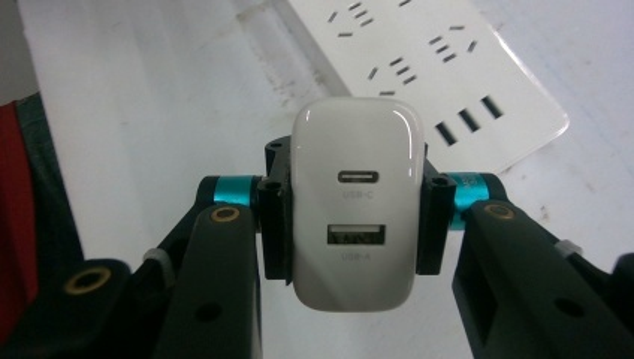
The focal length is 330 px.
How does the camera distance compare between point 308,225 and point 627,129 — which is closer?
point 308,225

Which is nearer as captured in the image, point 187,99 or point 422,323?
point 422,323

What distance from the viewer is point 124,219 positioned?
19.0 centimetres

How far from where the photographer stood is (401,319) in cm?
16.9

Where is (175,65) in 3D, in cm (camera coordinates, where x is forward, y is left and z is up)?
(21.4, 9.3, 7.5)

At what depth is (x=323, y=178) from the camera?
71mm

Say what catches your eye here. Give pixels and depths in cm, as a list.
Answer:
- white charger (358, 202): 7.2 cm

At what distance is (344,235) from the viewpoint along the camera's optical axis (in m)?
0.072

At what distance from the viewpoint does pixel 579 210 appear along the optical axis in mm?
178

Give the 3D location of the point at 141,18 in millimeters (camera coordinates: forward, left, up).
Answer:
(225, 122, 112)

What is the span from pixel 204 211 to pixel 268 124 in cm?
13.4

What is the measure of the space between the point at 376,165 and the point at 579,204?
0.563 feet

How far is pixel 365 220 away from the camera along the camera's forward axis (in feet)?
0.237

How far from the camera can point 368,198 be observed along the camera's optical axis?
2.82 inches

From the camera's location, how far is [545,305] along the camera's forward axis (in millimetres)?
48

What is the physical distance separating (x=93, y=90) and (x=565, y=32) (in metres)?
0.308

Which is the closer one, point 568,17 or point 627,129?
point 627,129

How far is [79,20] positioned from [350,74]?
20.1cm
